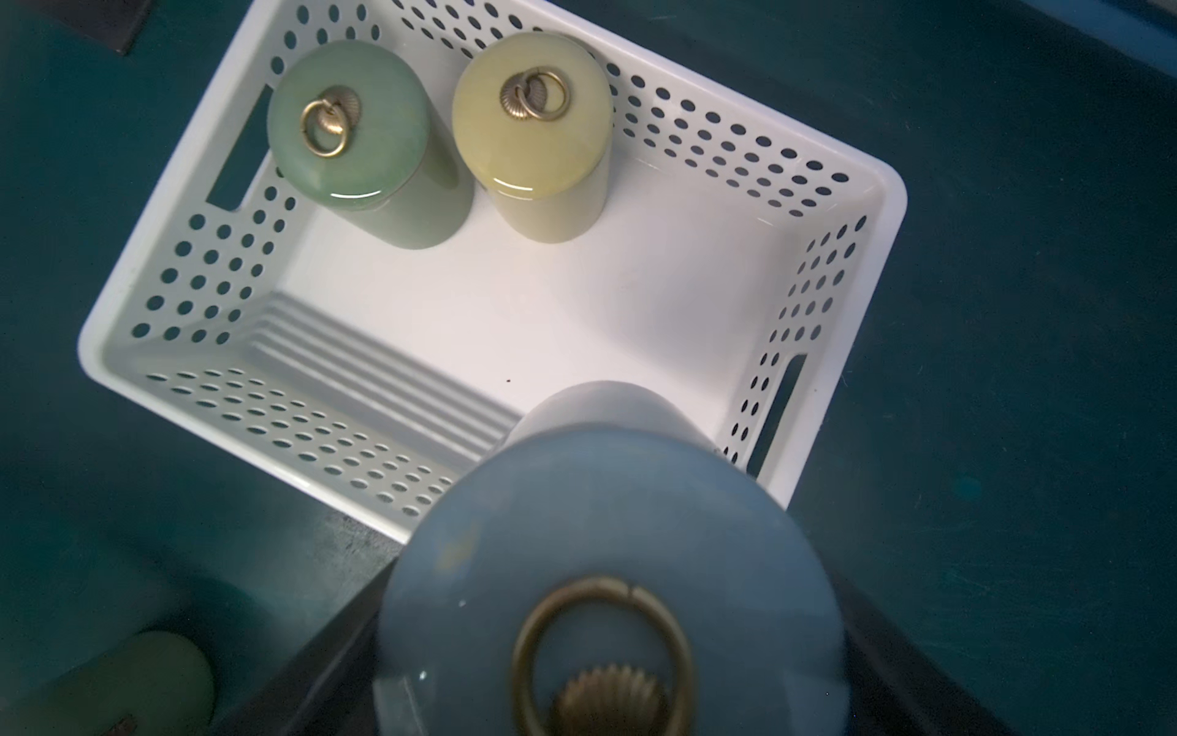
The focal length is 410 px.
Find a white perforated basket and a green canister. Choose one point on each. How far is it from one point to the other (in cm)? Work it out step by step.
White perforated basket: pixel (353, 359), depth ≈ 27.7 cm
Green canister: pixel (361, 144), depth ≈ 19.0 cm
Gap across the image ≈ 10.8 cm
Depth gap = 27.7 - 19.0 = 8.7 cm
Total distance = sqrt(gap across the image^2 + depth gap^2) = sqrt(10.8^2 + 8.7^2) = 13.9 cm
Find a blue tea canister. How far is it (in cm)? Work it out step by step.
Pixel: (610, 594)
Edge pixels: (399, 559), (817, 559)
Size in pixels = 817 - 399 = 418 px
Real size ≈ 7.1 cm
Distance from the camera = focal length * real size / size in pixels = 410 * 7.1 / 418 = 7.0 cm
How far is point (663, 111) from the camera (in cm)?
22.9
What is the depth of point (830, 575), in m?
0.274
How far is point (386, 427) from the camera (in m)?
0.274
